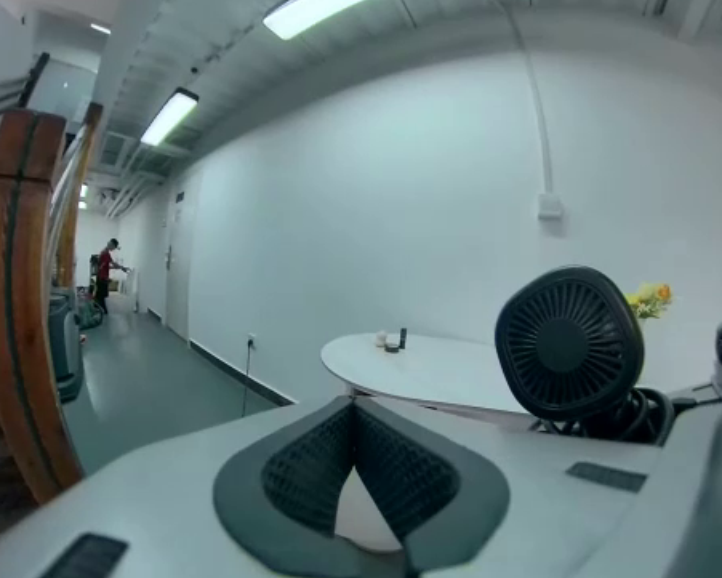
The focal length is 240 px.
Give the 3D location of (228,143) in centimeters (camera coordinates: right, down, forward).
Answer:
(-132.7, -146.3, 200.7)

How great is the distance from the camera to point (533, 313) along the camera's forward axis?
108mm

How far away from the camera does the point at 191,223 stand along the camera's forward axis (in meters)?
2.35

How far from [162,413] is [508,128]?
2650 mm

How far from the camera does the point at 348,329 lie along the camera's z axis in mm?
1300

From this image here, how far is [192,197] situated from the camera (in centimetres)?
236.4

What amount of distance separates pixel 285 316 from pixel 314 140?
119.1 cm

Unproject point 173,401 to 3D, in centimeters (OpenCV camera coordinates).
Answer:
(-141.0, 86.8, 146.7)

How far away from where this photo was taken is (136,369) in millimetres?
1723

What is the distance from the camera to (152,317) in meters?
3.23

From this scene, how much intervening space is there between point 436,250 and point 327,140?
1.00 m

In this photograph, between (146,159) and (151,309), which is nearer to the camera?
(146,159)

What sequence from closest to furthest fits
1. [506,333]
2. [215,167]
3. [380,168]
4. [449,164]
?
[506,333] → [449,164] → [380,168] → [215,167]

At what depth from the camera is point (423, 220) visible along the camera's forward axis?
3.614 ft

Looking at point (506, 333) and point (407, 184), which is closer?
point (506, 333)

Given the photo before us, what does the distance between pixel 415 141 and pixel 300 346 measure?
1.35 m

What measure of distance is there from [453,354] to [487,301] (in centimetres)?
30.9

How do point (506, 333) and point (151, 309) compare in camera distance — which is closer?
point (506, 333)

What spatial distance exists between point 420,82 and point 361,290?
47.99 inches

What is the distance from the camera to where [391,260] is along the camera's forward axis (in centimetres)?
118.1

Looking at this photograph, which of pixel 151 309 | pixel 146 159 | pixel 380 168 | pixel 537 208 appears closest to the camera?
pixel 537 208

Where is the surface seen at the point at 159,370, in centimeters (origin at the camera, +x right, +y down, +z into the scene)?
(-188.1, 78.6, 181.2)

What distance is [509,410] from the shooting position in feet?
1.51
